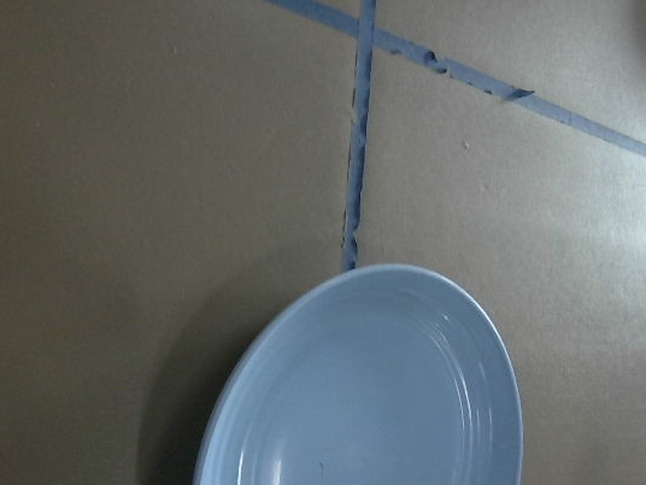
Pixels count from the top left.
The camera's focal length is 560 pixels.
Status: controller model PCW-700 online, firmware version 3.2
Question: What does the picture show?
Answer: It shows a light blue oval dish on a brownish surface marked with crossing strips of frayed blue tape.

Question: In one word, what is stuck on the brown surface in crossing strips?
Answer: Tape

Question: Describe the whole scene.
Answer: A pale blue oval dish with raised sides sits on a flat brownish surface, cut off by the bottom edge of the photo. Two strips of worn blue tape cross near the top, and one of them runs down to the dish. The dish looks empty apart from a small dark mark near the bottom of the view.

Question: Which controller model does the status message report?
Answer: PCW-700

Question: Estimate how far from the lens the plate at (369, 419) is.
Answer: approximately 28.5 cm

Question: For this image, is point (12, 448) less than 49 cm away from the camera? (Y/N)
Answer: Y

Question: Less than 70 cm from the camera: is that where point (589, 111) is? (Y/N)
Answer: Y

